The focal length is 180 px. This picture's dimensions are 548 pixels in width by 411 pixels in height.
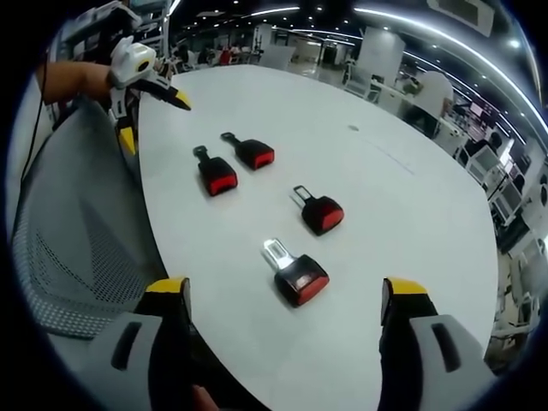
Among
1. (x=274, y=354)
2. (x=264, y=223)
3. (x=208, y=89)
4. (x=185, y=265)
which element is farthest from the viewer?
(x=208, y=89)

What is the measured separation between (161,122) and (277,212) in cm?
49.5

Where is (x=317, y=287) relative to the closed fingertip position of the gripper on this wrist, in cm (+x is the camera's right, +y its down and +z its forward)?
(4.0, 3.2, 6.6)

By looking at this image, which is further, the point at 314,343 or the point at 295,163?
the point at 295,163

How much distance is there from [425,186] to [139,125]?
97.1cm

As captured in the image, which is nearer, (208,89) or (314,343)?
(314,343)

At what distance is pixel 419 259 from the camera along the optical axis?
0.837 feet

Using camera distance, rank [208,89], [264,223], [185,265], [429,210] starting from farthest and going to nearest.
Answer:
[208,89] > [429,210] > [264,223] > [185,265]

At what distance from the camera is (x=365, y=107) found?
2.606 ft

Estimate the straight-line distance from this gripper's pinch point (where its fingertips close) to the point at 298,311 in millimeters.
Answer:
90

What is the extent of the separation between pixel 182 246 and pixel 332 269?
0.683ft

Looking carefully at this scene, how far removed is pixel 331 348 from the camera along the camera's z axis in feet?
0.514

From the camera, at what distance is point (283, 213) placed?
0.287 metres

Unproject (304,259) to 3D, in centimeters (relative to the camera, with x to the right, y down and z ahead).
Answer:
(3.0, 6.4, 20.9)

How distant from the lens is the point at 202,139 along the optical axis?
1.319 ft

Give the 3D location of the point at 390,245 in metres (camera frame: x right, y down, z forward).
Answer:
(0.194, 0.069, 0.270)

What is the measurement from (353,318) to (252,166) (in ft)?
1.003

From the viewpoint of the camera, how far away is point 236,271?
8.35 inches

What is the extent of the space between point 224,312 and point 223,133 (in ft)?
1.355

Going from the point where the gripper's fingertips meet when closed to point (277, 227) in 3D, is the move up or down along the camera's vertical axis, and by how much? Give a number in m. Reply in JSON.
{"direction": "up", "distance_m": 0.030}

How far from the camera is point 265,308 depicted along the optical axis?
18.6 cm

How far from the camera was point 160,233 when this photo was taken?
0.741 feet

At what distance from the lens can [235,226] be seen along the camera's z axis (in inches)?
10.11

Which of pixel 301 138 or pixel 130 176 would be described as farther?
pixel 301 138

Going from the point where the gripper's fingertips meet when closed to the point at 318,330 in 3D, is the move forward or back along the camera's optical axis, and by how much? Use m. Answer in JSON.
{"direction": "forward", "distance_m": 0.048}

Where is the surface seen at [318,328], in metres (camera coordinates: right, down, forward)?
(0.046, 0.144, 0.175)

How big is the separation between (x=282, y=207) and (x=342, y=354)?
9.27 inches
